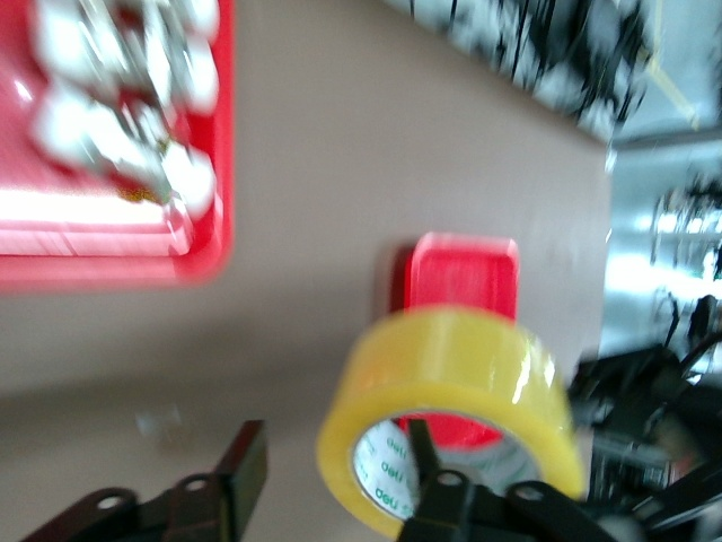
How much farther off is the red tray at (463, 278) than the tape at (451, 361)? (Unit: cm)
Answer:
Approx. 50.1 cm
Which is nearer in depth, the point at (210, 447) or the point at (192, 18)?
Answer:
The point at (192, 18)
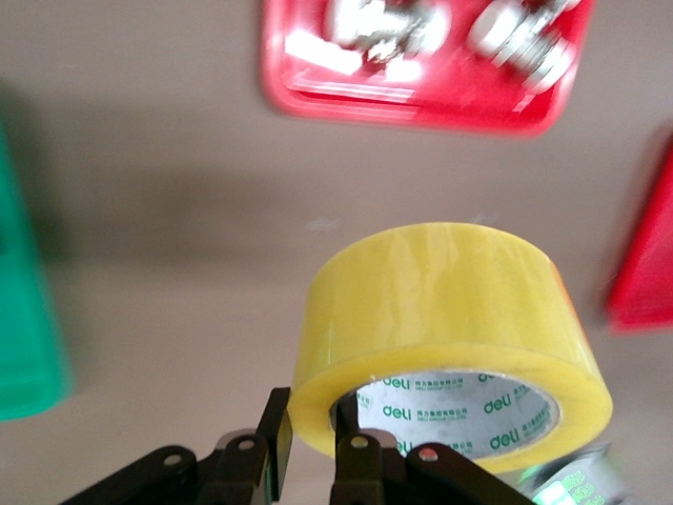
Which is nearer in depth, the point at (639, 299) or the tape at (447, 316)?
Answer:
The tape at (447, 316)
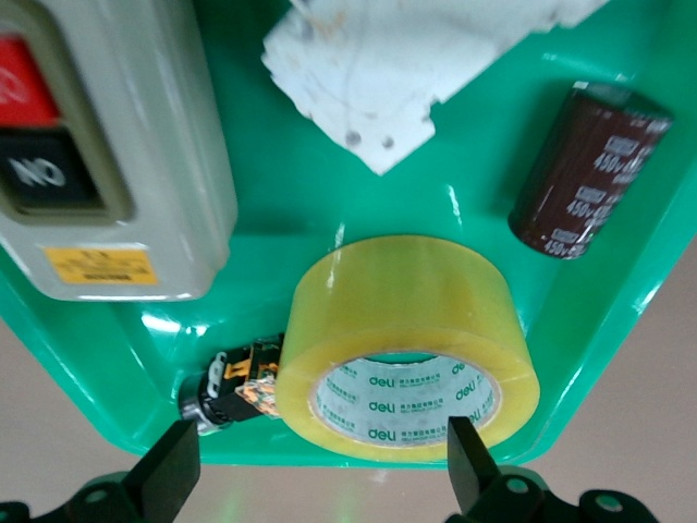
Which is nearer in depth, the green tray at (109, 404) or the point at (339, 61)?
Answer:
The point at (339, 61)
